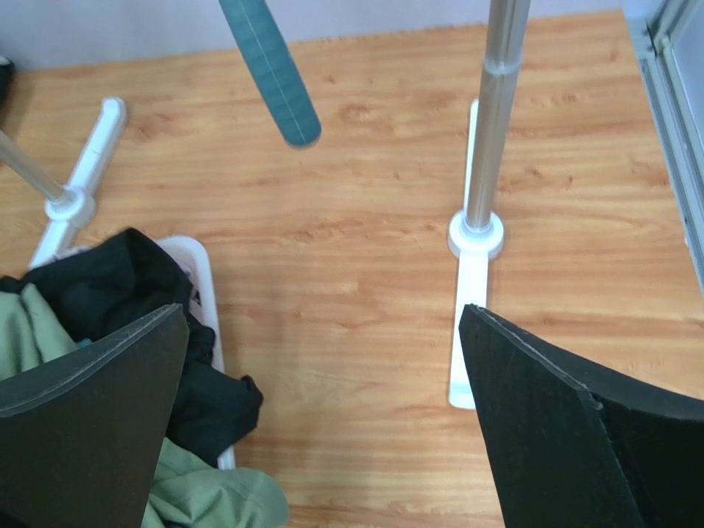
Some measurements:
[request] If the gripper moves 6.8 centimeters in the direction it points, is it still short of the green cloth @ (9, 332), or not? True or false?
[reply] true
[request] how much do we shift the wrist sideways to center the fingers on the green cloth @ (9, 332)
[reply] My estimate is 229 millimeters left.
